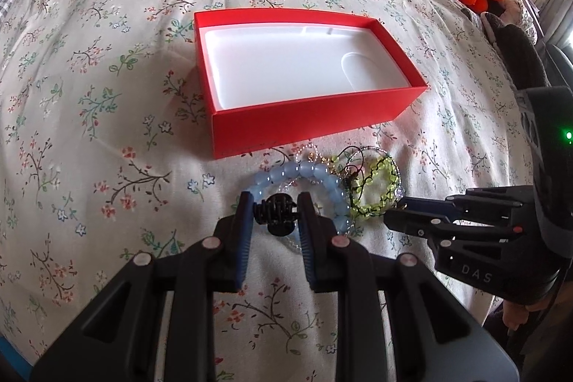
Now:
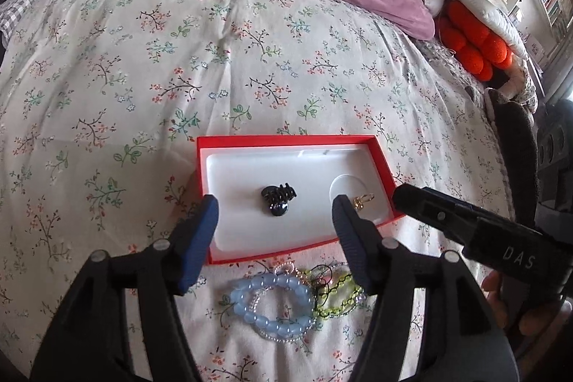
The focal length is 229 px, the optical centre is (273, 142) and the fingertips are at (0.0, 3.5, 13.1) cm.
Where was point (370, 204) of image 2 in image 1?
[387, 81]
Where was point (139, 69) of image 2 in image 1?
[132, 0]
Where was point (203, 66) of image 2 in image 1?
out of view
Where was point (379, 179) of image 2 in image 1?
[391, 58]
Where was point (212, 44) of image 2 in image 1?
out of view
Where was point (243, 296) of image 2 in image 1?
[262, 193]
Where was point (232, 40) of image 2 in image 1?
out of view
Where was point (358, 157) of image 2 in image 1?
[363, 39]
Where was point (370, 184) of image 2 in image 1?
[381, 63]
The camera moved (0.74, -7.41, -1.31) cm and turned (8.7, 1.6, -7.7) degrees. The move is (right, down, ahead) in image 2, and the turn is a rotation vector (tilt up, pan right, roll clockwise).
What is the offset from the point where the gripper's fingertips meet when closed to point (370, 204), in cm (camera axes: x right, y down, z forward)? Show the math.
In image 1: (387, 81)
Lens distortion: too large to triangulate
Estimated depth ≈ 20.2 cm
Right of the camera ≈ 9.4 cm
Down from the camera ≈ 6.0 cm
From the fingertips = (right, down, depth) − fingertips = (9.4, 6.0, 20.2) − (0.0, 3.5, 13.1) = (9.4, 2.5, 7.1) cm
Would the fingertips close on that exact spot? no
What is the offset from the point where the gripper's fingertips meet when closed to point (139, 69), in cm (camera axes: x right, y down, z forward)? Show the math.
In image 1: (132, 0)
Lens distortion: too large to triangulate
Estimated depth ≈ 23.0 cm
Right of the camera ≈ -16.2 cm
Down from the camera ≈ -8.8 cm
From the fingertips = (right, down, depth) − fingertips = (-16.2, -8.8, 23.0) − (0.0, 3.5, 13.1) = (-16.2, -12.3, 9.9) cm
Would the fingertips close on that exact spot? no
